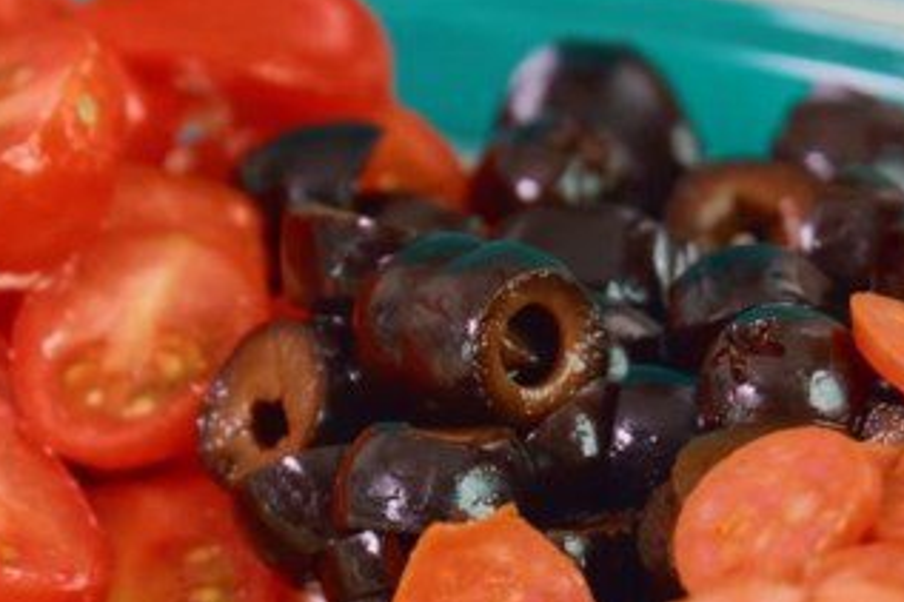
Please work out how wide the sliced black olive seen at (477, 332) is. Looks like 1.6 cm.
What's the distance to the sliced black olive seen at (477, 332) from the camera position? Depth: 41.2 cm.
